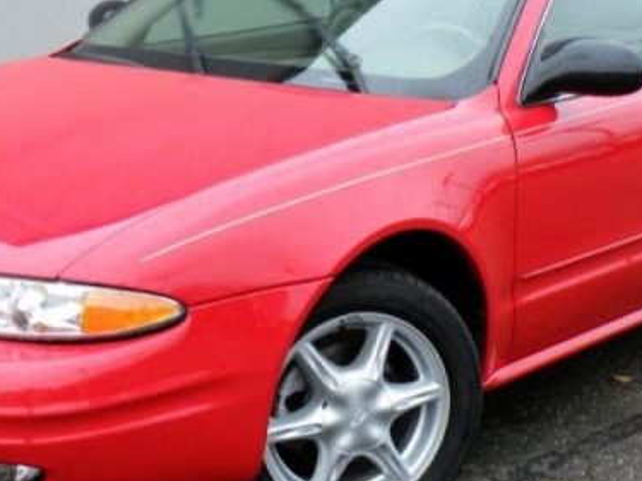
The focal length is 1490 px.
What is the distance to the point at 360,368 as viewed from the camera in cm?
337

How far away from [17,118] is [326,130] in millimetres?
759

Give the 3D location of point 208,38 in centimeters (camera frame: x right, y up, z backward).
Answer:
(-31, 56, -413)

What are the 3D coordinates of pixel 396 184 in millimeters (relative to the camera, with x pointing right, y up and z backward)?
(168, 126, -3332)

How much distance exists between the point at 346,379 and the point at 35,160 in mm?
843

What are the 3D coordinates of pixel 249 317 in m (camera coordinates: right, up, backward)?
(-0.14, -0.15, -2.99)

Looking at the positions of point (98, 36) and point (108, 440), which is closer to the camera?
point (108, 440)

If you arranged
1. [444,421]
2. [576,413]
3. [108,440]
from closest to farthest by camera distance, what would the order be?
1. [108,440]
2. [444,421]
3. [576,413]

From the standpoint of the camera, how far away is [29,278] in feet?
9.23

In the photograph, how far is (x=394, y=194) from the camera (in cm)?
332

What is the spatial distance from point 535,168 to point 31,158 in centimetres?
124

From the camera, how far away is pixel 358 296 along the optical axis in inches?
129

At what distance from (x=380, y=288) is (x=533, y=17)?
3.16 feet

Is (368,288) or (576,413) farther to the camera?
(576,413)

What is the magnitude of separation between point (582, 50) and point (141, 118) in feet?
3.63

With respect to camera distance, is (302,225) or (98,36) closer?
(302,225)

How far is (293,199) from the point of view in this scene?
314 centimetres

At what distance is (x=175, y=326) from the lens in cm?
288

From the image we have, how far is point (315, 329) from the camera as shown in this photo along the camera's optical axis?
10.5 ft

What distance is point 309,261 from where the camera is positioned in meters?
3.11

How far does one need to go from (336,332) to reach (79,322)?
29.2 inches

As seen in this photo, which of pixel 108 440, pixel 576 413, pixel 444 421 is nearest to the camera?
pixel 108 440

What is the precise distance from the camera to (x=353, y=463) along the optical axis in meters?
3.56
